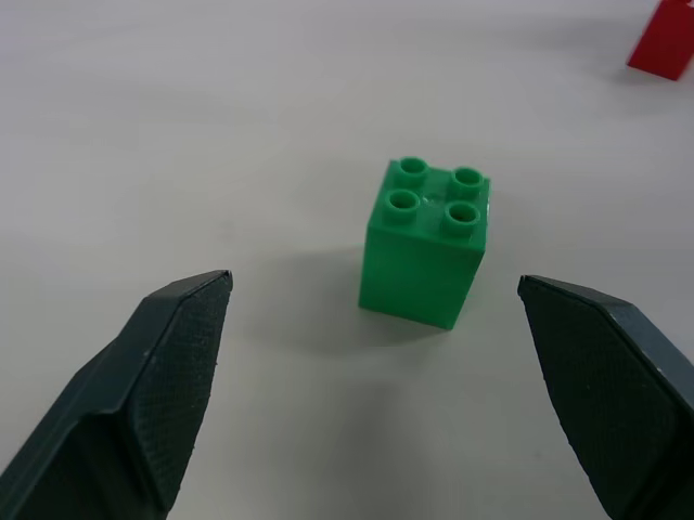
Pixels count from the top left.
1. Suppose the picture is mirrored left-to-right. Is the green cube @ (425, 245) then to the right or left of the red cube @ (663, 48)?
right
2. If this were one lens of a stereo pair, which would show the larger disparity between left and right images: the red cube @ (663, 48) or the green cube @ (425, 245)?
the green cube
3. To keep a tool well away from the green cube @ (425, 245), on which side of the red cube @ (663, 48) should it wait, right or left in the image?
right
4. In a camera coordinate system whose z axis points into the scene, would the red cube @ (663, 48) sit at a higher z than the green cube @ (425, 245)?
yes
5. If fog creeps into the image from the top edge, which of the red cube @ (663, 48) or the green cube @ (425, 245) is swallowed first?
the red cube
